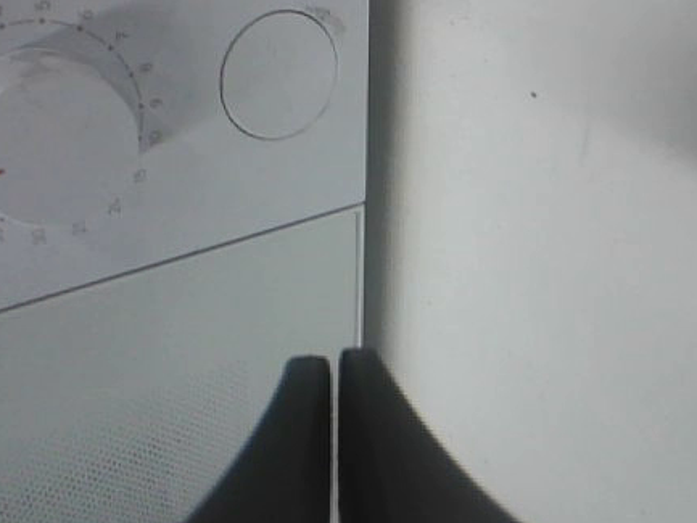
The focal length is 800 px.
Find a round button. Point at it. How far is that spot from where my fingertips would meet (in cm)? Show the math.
Where the fingertips would meet: at (319, 411), depth: about 12.0 cm
Round button: at (279, 71), depth: about 20.8 cm
Ahead = object depth - fingertip depth = 20.8 - 12.0 = 8.8 cm
Right of the fingertips: about -1.0 cm
Down from the fingertips: about -6.5 cm
Straight-line distance = sqrt(ahead^2 + right^2 + down^2) = sqrt(8.8^2 + (-1.0)^2 + (-6.5)^2) = 11.0 cm
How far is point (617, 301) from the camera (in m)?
0.17
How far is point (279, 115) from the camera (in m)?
0.21
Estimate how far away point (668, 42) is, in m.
0.15
